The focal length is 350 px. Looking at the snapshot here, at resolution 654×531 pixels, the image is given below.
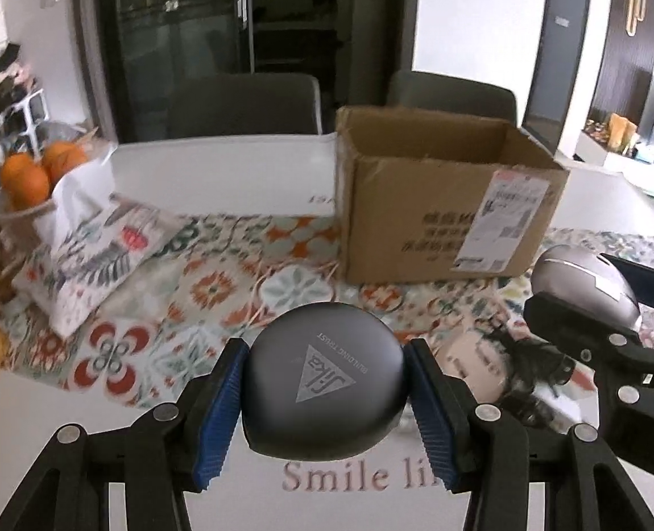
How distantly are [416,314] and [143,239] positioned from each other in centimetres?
32.8

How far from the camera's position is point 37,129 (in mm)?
1253

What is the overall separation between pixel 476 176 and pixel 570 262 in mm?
188

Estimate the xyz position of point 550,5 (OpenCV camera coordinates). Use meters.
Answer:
(2.379, -2.734, 2.351)

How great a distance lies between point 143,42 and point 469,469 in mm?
1890

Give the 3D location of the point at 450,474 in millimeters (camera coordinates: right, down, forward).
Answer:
(29, 49, 67)

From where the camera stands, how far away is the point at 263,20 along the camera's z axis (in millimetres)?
2613

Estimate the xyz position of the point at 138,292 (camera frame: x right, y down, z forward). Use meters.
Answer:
(-0.222, 0.033, 0.369)

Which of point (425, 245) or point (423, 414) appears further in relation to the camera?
point (425, 245)

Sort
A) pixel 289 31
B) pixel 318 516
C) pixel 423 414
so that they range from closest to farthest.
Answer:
pixel 423 414 < pixel 318 516 < pixel 289 31

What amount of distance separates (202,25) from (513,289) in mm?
1628

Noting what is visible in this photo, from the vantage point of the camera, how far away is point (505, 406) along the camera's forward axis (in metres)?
0.254

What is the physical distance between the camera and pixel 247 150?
25.19 inches

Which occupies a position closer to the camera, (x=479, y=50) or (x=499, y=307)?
(x=499, y=307)

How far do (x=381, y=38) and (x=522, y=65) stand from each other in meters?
0.687

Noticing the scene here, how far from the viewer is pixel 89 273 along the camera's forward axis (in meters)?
0.322

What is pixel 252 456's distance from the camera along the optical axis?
24.6 centimetres

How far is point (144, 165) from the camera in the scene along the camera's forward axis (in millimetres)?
607

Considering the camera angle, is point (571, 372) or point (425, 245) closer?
point (571, 372)

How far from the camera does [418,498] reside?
8.68 inches

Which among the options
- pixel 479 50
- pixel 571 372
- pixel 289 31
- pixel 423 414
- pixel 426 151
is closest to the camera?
pixel 423 414

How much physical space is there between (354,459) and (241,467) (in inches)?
3.51

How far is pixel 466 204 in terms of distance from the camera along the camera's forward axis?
0.312 meters
